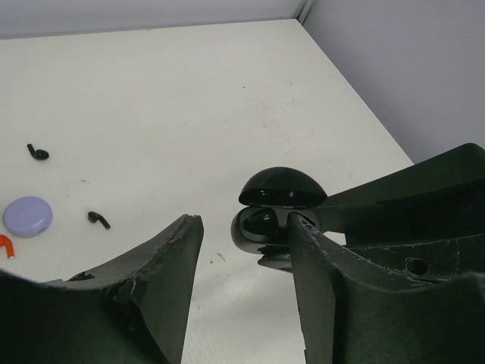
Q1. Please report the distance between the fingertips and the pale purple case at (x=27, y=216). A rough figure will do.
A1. About 0.32 m.

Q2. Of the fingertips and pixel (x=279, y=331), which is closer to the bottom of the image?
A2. Pixel (x=279, y=331).

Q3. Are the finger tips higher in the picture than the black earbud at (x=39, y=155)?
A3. No.

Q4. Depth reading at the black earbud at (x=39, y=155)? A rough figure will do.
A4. About 0.39 m.

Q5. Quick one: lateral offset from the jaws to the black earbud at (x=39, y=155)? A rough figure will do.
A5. Left 0.28 m.

